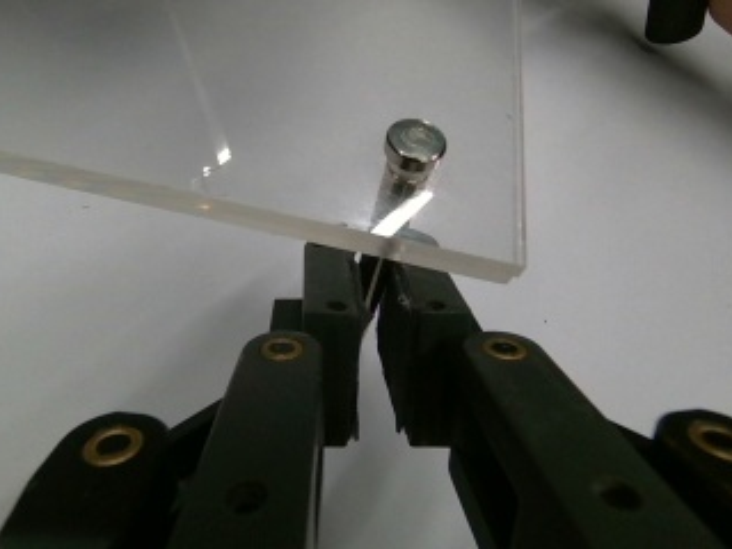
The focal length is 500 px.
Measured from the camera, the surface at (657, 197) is 21 cm away.
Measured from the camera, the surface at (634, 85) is 25 cm away.
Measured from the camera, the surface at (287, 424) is 6 cm away.
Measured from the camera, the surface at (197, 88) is 13 cm away.
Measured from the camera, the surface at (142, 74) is 12 cm away.
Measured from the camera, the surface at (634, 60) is 26 cm away.
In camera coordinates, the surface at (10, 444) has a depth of 9 cm.
